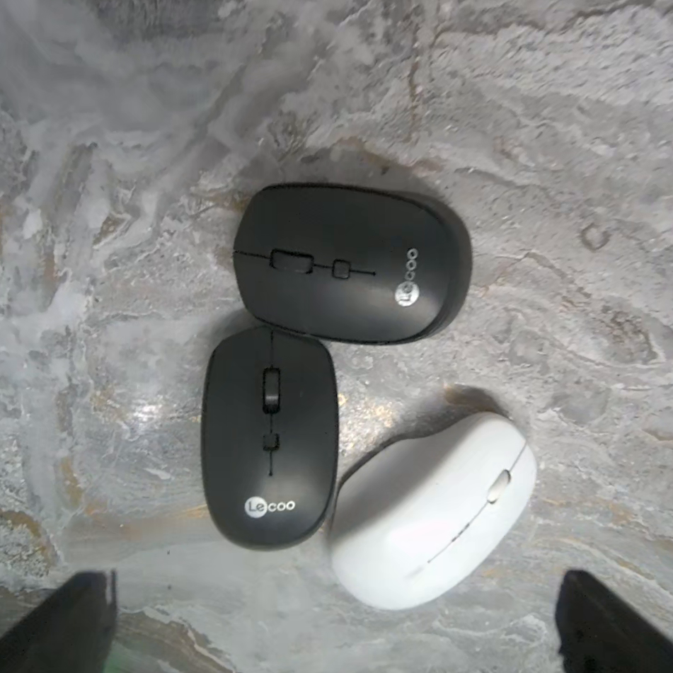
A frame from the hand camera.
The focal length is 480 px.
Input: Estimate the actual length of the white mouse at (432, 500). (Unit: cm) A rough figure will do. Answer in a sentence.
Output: End to end, the white mouse at (432, 500) spans about 11 centimetres.
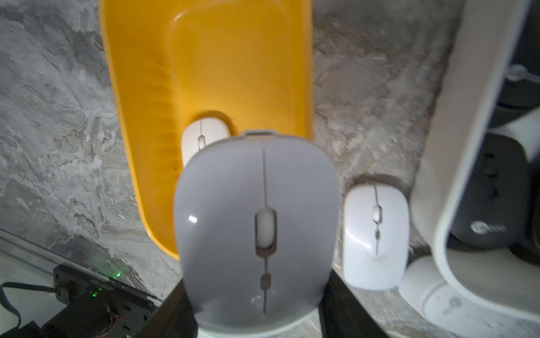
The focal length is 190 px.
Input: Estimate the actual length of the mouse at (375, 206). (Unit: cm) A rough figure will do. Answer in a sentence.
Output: End to end, the mouse at (375, 206) spans about 11 centimetres.
